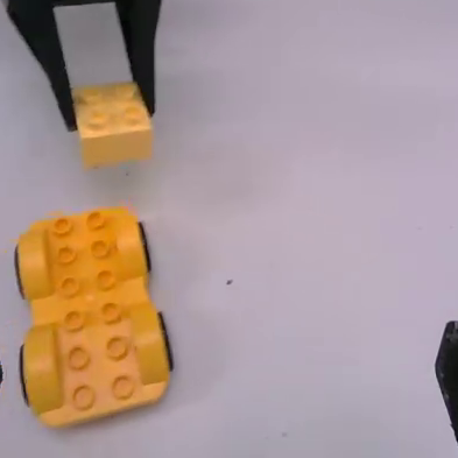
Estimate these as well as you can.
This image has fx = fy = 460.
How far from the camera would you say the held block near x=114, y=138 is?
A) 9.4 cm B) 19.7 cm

B

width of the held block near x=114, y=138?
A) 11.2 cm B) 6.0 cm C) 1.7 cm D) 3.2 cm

D

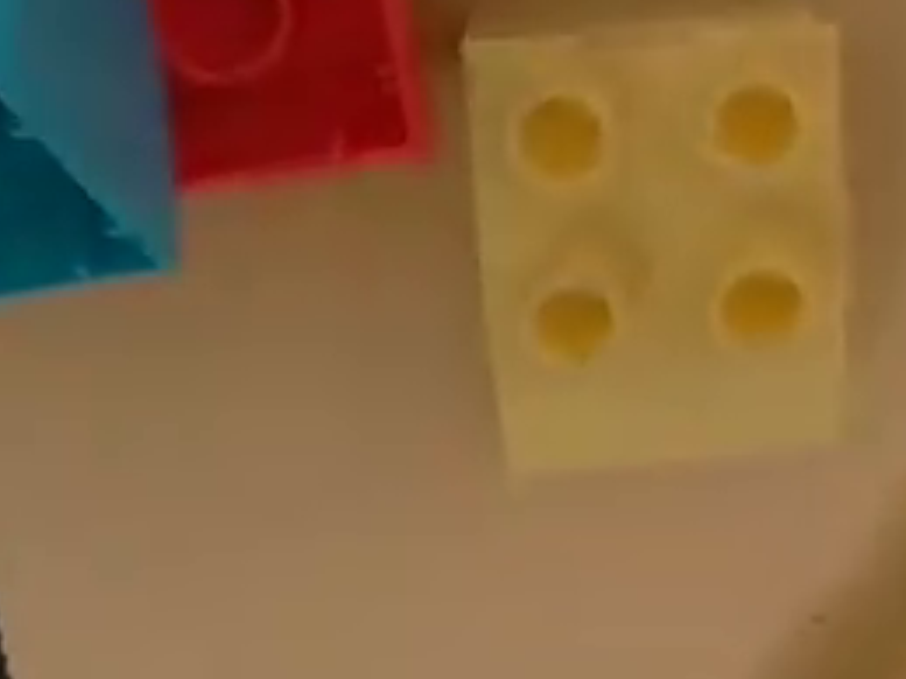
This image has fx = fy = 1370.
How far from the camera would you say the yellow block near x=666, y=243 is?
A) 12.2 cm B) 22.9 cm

A

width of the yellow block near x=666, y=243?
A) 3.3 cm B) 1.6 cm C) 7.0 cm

A

